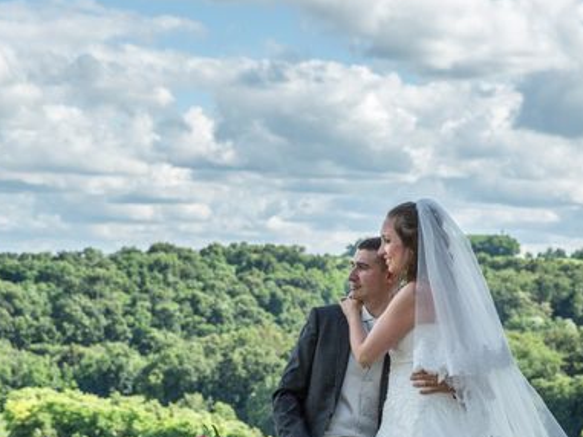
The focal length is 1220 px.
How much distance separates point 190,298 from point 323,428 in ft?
182

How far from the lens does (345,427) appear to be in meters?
4.40

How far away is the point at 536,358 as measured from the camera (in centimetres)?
4805

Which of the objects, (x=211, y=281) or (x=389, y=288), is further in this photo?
(x=211, y=281)

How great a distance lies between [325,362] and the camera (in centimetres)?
437

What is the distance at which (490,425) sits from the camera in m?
4.09

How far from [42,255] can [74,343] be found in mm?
5633

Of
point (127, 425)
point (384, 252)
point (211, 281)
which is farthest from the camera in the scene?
point (211, 281)

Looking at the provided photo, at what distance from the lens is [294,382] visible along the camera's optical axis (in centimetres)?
440

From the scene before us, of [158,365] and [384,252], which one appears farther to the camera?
[158,365]

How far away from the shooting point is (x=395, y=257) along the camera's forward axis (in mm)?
4380

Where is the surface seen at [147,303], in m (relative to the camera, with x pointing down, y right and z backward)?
(4.09, -6.91, -59.12)

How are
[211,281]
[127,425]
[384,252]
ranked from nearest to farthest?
[384,252] → [127,425] → [211,281]

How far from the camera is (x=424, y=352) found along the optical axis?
4145mm

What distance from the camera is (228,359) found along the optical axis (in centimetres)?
5459

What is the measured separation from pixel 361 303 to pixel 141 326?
179 ft

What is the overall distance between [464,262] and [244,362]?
1983 inches

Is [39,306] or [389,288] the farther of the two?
[39,306]

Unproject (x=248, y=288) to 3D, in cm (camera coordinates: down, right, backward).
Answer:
(338, -207, -5933)

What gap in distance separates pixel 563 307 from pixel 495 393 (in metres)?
54.4

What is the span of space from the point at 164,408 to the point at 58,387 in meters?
7.43

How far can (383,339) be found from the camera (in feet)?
13.7

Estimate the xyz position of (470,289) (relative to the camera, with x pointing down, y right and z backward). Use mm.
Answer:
(249, 626, -4250)
